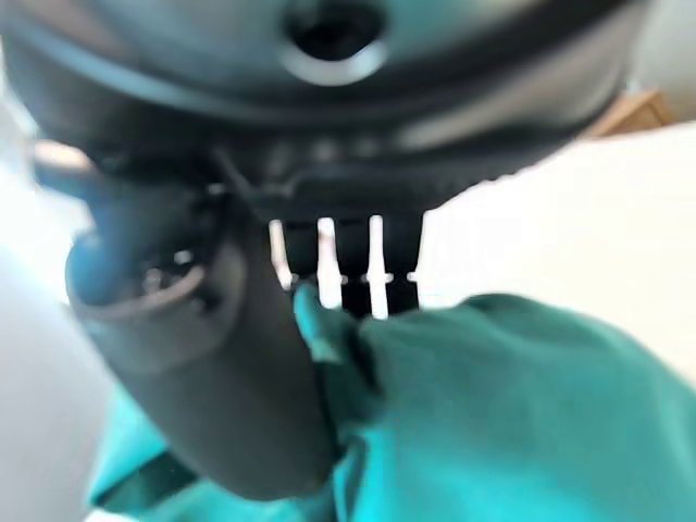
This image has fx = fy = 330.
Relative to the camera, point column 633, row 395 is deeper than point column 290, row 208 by 3.8 centimeters.
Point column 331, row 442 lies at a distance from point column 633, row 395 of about 9.7 centimeters.
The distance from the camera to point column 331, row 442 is 8.4 centimeters.
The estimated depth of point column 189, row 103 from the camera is 4.4 centimeters.
